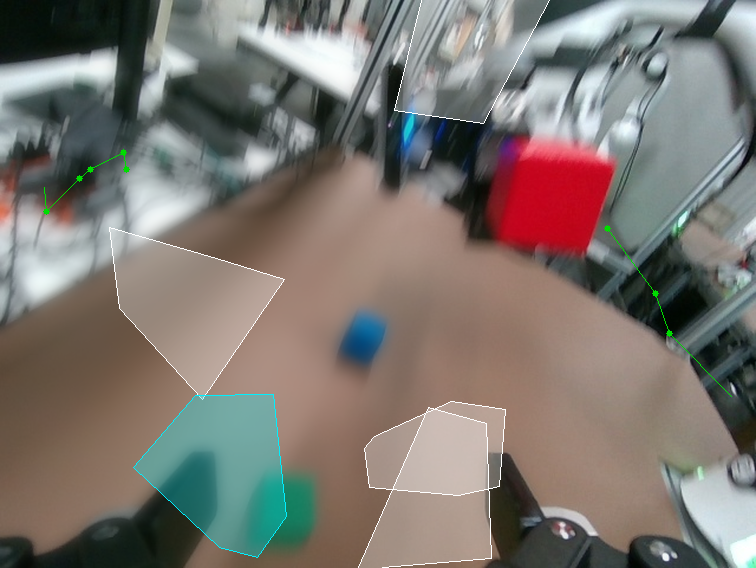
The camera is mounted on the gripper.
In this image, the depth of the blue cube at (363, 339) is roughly 25.5 inches.
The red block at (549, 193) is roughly 2.7 inches across.
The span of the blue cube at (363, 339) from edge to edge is 2.0 inches.
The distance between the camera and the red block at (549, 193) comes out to 10.8 inches.
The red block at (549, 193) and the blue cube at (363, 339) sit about 16.3 inches from each other.
